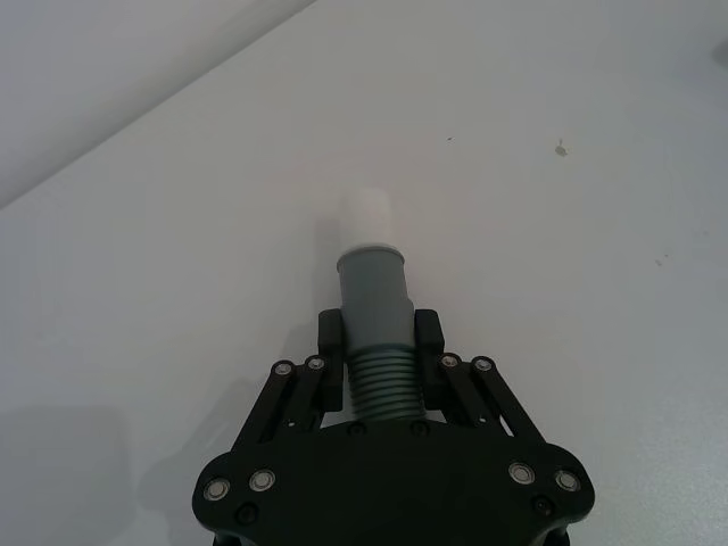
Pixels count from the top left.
- the depth at the smooth grey cuff at (x=372, y=298) (centimeters)? Roughly is fine. Digits only.
= 15
- Depth comparison between point (x=247, y=118) and point (x=374, y=258): which is farther?
= point (x=247, y=118)
- How far back from the lens is point (x=410, y=239) (centimeters)? Roughly is fine. Digits only.
= 18
- What's nearer the camera in this picture, point (x=239, y=411) or point (x=542, y=170)?
= point (x=239, y=411)
